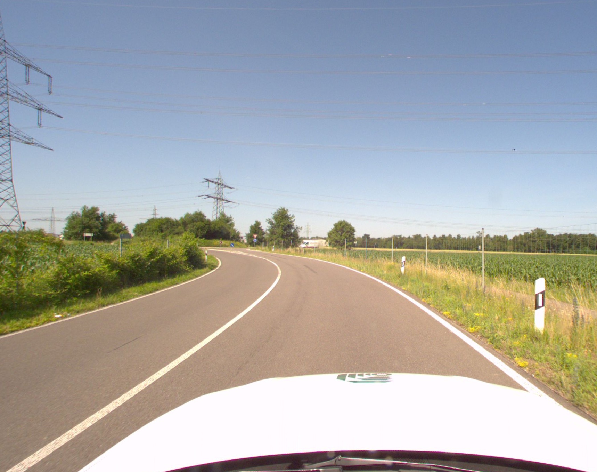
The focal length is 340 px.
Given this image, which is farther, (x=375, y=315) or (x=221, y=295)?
(x=221, y=295)

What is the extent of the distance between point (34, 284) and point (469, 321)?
11417 mm

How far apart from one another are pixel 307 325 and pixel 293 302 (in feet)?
9.33

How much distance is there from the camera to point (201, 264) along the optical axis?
25.8 m

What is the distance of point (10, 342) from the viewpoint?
7084 mm

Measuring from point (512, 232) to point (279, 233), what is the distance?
64367 mm

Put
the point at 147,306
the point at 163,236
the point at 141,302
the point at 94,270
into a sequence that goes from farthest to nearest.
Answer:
the point at 163,236, the point at 94,270, the point at 141,302, the point at 147,306

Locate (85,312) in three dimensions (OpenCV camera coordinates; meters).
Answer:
(-5.54, 2.04, 10.22)

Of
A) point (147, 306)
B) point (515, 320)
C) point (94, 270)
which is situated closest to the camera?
point (515, 320)

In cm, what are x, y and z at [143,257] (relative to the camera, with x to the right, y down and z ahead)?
(-675, 99, 1677)

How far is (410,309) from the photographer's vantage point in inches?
297

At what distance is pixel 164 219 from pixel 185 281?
205 feet

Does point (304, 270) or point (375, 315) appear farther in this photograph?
point (304, 270)

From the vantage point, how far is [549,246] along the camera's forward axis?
5376 millimetres

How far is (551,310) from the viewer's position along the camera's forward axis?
5.29 meters

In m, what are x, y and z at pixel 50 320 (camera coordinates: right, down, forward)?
(-5.58, 1.94, 8.96)

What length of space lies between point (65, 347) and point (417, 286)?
8340 mm

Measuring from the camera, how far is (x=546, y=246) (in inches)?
214

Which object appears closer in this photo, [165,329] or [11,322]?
[165,329]

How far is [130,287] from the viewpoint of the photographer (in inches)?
594

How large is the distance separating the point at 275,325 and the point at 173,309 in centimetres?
383

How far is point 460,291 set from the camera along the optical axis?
8780mm

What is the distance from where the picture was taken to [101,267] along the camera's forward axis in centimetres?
1396
